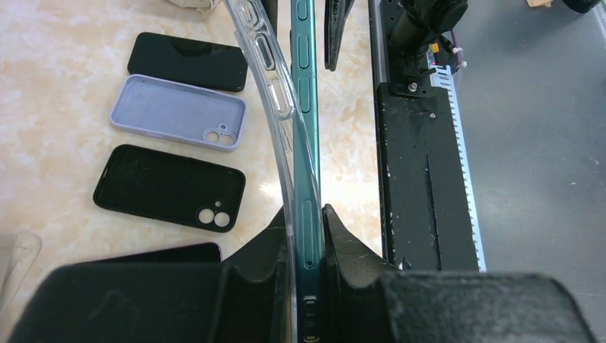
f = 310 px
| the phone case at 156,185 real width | 7.6 centimetres |
